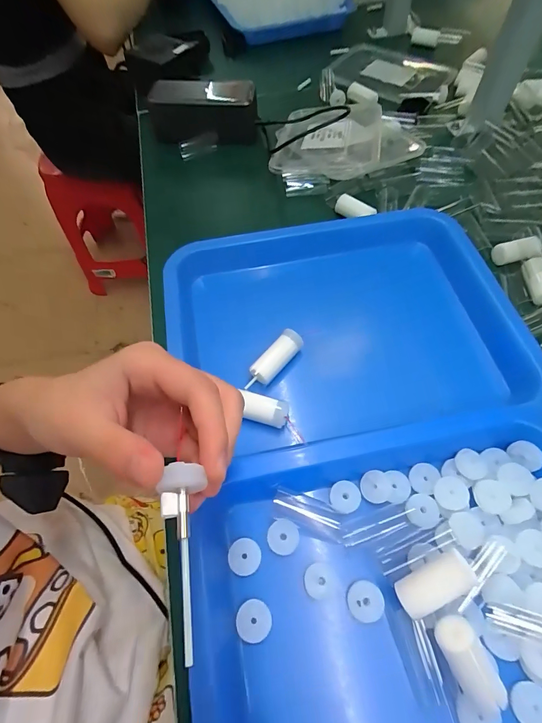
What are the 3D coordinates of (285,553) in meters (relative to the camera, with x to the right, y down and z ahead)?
(0.009, 0.125, 0.234)

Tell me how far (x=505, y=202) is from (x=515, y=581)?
0.372 m

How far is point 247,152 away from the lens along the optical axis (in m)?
0.477

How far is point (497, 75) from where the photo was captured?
424 mm

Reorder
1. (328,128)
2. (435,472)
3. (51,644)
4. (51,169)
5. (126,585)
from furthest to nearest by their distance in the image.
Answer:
(51,169), (328,128), (126,585), (51,644), (435,472)

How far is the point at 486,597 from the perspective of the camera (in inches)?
8.14

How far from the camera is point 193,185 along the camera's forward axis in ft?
1.497

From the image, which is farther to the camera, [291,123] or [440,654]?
[291,123]

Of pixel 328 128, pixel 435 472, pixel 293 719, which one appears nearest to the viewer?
pixel 293 719

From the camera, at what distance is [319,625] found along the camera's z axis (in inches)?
8.51

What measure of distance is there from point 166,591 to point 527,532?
334 millimetres

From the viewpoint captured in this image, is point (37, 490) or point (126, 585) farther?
point (126, 585)

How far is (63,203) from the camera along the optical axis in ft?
3.278

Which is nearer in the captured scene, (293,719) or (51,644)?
(293,719)

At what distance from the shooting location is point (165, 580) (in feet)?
1.262

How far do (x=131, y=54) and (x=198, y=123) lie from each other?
0.543 feet

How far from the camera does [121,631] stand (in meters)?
0.336

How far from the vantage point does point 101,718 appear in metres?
0.292

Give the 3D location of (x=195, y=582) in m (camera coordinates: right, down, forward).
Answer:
(-0.048, 0.141, 0.230)

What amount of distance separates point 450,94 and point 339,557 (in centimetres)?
61.5

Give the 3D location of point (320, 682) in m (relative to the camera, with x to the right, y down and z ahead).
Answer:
(0.028, 0.182, 0.205)

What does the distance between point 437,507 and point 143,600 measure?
0.980ft

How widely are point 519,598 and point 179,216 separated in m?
0.512
